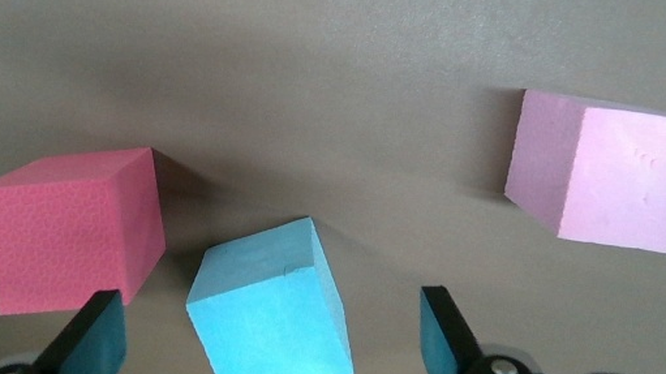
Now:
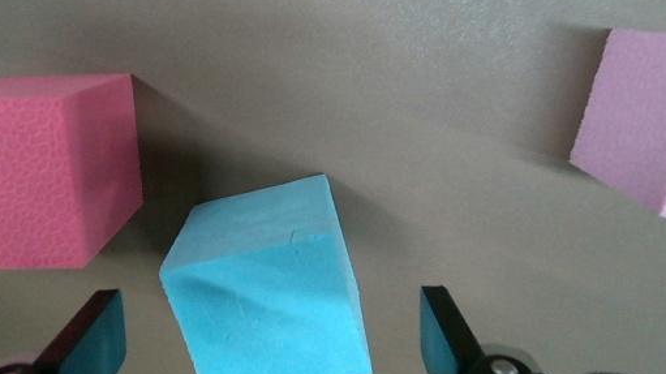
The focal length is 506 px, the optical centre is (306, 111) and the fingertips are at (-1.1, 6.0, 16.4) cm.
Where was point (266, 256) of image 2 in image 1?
[266, 287]
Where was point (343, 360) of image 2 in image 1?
[331, 364]
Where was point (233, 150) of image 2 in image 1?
[235, 202]
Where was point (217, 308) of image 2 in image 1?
[231, 330]
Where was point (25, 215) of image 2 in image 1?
[83, 268]
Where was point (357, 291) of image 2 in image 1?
[340, 308]
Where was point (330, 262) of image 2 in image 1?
[315, 289]
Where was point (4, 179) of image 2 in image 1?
[66, 241]
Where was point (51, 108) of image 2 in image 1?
[100, 187]
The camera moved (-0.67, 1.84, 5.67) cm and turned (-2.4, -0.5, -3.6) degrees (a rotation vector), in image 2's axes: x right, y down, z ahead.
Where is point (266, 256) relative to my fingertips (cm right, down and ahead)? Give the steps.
Match in image 1: (266, 287)
Lens distortion: small
Corrected for the turn = (266, 287) rotated by (2.4, 0.5, 3.6) degrees = (261, 261)
Shift in x = 261 - 266 = -5 px, too small to triangulate
Depth by eye ≈ 16.4 cm
Right of the camera = (x - centre x) * depth / focal length = (266 - 306) * 16.4 / 506 = -1.3 cm
Down from the camera = (y - centre y) * depth / focal length = (256 - 111) * 16.4 / 506 = 4.7 cm
Offset = (right, down, depth) - fingertips = (-1.3, 4.7, 16.4) - (-1.1, 6.0, 16.4) = (-0.2, -1.3, 0.0) cm
Between the fingers? maybe
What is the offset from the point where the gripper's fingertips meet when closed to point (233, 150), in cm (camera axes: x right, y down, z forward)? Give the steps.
Match in image 1: (235, 202)
Lens distortion: small
Corrected for the turn = (235, 202) rotated by (2.4, 0.5, 3.6) degrees = (235, 176)
Shift in y = 176 - 150 = 26 px
Pixels from centre = 176 - 111 = 65 px
Depth = (focal length * move down - pixels from centre * move ahead) / shift = (506 * 1.84 - 65 * 5.67) / 26 = (931.04 - 368.55) / 26 = 562.49 / 26 = 21.6 cm
Right of the camera = (x - centre x) * depth / focal length = (233 - 306) * 21.6 / 506 = -3.1 cm
Down from the camera = (y - centre y) * depth / focal length = (150 - 111) * 21.6 / 506 = 1.7 cm
Offset = (right, down, depth) - fingertips = (-3.1, 1.7, 21.6) - (-1.1, 6.0, 16.4) = (-2.0, -4.3, 5.2) cm
Between the fingers? no
